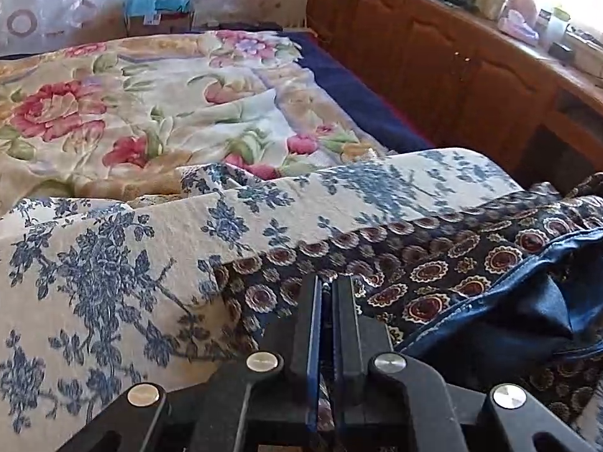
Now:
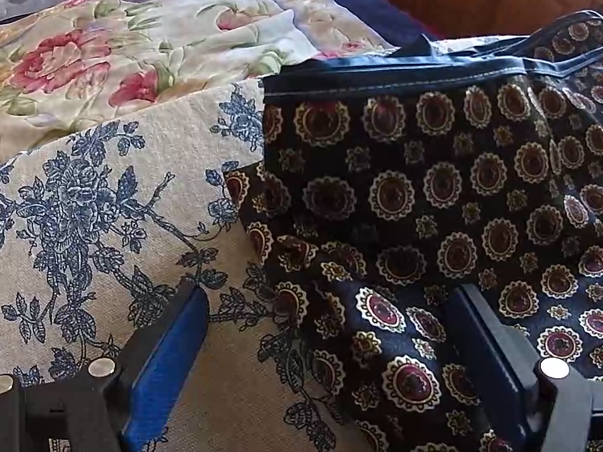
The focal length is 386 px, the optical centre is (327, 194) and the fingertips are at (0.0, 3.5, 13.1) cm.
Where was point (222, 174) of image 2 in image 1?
[209, 265]
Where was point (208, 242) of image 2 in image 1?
[198, 310]
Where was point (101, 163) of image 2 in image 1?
[122, 244]
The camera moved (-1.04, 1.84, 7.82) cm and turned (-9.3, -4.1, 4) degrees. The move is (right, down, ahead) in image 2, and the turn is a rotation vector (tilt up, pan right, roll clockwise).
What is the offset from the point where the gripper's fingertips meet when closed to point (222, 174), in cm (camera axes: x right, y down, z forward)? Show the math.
In image 1: (209, 265)
Lens distortion: too large to triangulate
Depth: about 16.3 cm
Right of the camera: about -4.6 cm
Down from the camera: about -0.9 cm
Offset = (right, down, depth) - fingertips = (-4.6, -0.9, 16.3) - (0.0, 3.5, 13.1) = (-4.6, -4.4, 3.2) cm
Between the fingers? no
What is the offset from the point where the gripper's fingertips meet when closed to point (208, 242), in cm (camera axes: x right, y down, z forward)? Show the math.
In image 1: (198, 310)
Lens distortion: too large to triangulate
Depth: about 14.1 cm
Right of the camera: about -4.5 cm
Down from the camera: about 1.8 cm
Offset = (right, down, depth) - fingertips = (-4.5, 1.8, 14.1) - (0.0, 3.5, 13.1) = (-4.5, -1.7, 1.0) cm
Between the fingers? maybe
